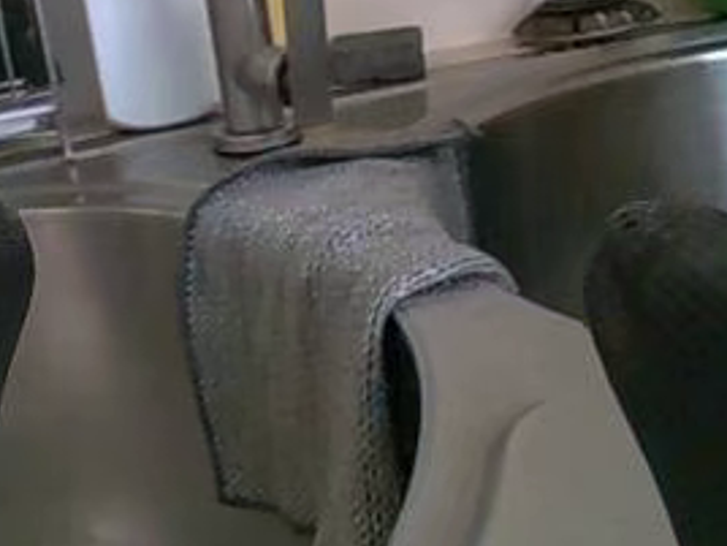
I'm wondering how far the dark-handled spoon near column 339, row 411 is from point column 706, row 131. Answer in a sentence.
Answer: I can't tell, because I don't see any dark-handled spoon.
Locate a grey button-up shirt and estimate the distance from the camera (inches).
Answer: I can't see the grey button-up shirt here.
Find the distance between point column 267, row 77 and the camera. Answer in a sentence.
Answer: The depth of point column 267, row 77 is 17.4 in.
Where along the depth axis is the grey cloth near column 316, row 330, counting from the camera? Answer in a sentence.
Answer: From the viewpoint of this photo, the grey cloth near column 316, row 330 is 13.2 in away.
